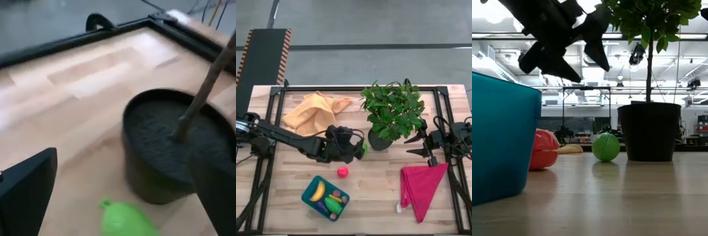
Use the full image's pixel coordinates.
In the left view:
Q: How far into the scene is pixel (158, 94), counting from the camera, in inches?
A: About 11.3 inches from the camera.
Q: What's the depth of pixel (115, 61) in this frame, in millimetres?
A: Pixel (115, 61) sits about 529 millimetres away.
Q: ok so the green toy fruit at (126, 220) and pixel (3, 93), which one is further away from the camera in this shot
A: Pixel (3, 93), by depth.
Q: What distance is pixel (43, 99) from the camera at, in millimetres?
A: About 385 millimetres.
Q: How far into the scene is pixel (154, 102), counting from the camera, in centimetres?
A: That's 28.6 centimetres.
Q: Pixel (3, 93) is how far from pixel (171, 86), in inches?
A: I'd say 14.0 inches.
